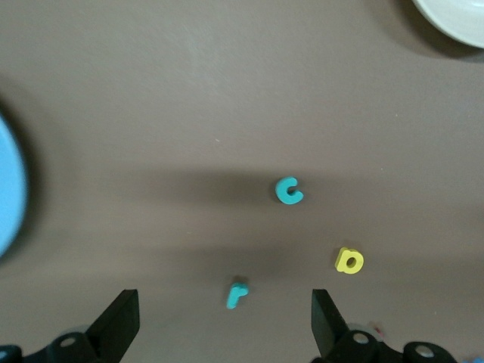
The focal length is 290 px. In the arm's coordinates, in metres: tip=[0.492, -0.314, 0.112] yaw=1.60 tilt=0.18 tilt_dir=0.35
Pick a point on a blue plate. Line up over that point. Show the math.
Blue plate: at (12, 165)
Going straight down, the gripper lands at: (226, 219)
Gap right in the image ≈ -0.174 m
Gap up in the image ≈ 0.060 m
Image right, in the arm's axes = (cos(yaw), sin(yaw)) = (cos(1.60), sin(1.60)) = (-0.029, 1.000)
Image up, in the arm's axes = (-sin(yaw), cos(yaw)) = (-1.000, -0.029)
Move = gap right × image right + gap up × image up = -0.174 × (-0.029, 1.000) + 0.060 × (-1.000, -0.029) = (-0.055, -0.176) m
Target = tip + move = (0.492, -0.314) + (-0.055, -0.176) = (0.437, -0.490) m
Distance to move = √((-0.055)² + (-0.176)²) = 0.184 m
Lined up to begin with (within 0.02 m)? 0.184 ≥ 0.02, so no
